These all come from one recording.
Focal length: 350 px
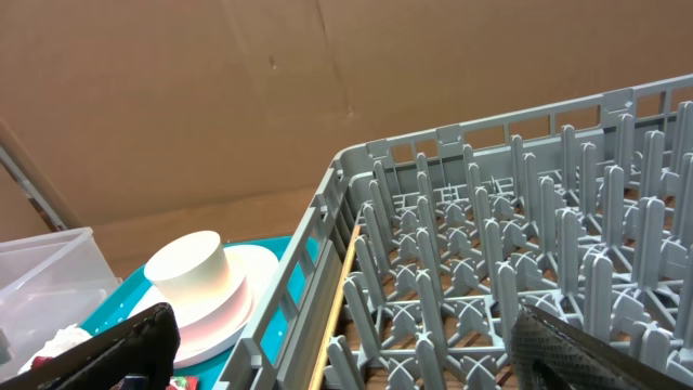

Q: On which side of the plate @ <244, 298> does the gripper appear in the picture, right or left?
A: right
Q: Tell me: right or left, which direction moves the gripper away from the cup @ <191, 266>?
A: right
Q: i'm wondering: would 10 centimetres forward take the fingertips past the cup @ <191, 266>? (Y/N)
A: N
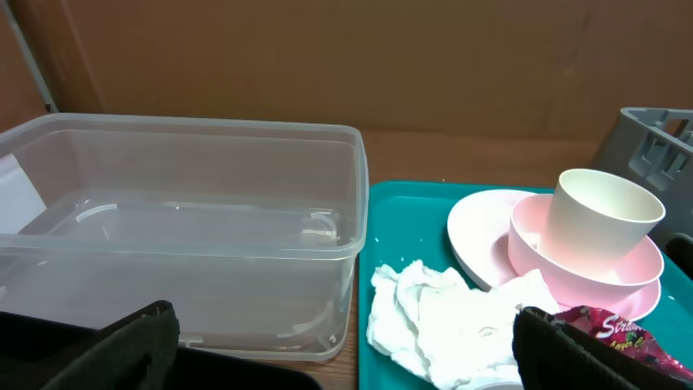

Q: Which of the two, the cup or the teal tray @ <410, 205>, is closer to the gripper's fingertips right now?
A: the cup
